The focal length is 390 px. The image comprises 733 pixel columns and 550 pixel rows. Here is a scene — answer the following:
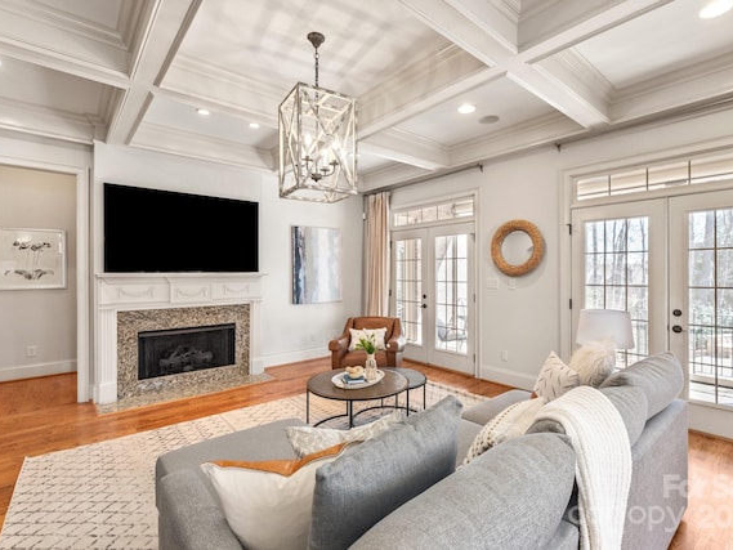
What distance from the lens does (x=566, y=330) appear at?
387cm

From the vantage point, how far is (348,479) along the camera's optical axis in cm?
89

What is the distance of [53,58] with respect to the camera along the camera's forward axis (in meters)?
2.45

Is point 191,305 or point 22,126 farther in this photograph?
point 191,305

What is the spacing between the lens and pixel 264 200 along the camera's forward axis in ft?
17.5

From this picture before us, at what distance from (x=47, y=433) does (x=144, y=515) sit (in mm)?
1844

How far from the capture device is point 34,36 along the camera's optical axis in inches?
92.5

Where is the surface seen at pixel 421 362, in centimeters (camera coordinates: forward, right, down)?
(555, 80, 125)

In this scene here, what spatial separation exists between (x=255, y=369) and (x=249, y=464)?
4.15 m

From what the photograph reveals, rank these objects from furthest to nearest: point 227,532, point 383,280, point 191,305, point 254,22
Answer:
1. point 383,280
2. point 191,305
3. point 254,22
4. point 227,532

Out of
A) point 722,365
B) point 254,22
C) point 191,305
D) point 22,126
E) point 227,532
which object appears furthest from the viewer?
point 191,305

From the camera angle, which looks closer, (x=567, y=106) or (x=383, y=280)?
(x=567, y=106)

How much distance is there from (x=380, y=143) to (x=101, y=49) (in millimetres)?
2363

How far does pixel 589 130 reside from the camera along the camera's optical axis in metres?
3.47

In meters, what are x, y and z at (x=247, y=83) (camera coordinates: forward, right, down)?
(3.10, -0.92, -1.51)

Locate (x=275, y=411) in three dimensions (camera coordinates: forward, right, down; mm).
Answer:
(3745, -861, 1295)

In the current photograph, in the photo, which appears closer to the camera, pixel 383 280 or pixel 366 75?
pixel 366 75

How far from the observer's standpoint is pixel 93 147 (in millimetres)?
4121

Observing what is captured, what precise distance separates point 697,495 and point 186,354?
4756 mm

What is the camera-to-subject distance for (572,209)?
3818mm

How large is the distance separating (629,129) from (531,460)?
356cm

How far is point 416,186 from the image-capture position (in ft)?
18.2

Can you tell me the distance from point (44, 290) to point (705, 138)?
7192 mm
